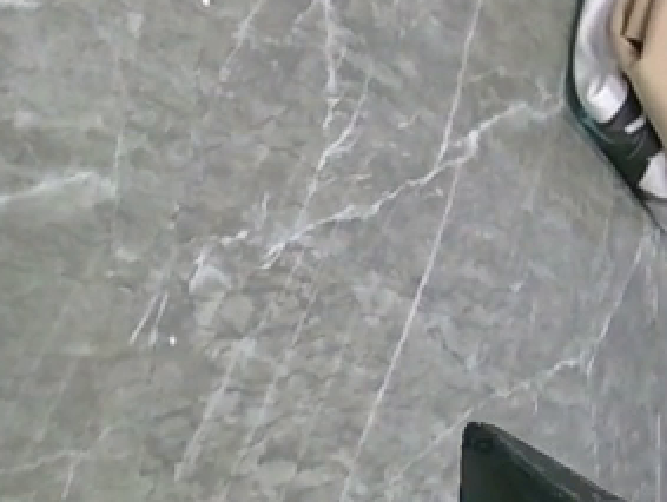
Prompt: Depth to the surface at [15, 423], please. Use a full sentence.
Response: Relative to the camera, the surface at [15, 423] sits at a depth of 32.8 cm.

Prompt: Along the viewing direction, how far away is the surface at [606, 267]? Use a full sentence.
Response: Relative to the camera, the surface at [606, 267] sits at a depth of 74.9 cm.

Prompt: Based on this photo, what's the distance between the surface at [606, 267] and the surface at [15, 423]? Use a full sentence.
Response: The 3D distance between the surface at [606, 267] and the surface at [15, 423] comes to 53.7 cm.

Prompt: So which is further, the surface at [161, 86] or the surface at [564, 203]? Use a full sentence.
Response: For the surface at [161, 86] versus the surface at [564, 203], the deeper object is the surface at [564, 203].

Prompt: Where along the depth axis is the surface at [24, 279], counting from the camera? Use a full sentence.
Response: Looking through the camera, the surface at [24, 279] is about 33.8 cm away.

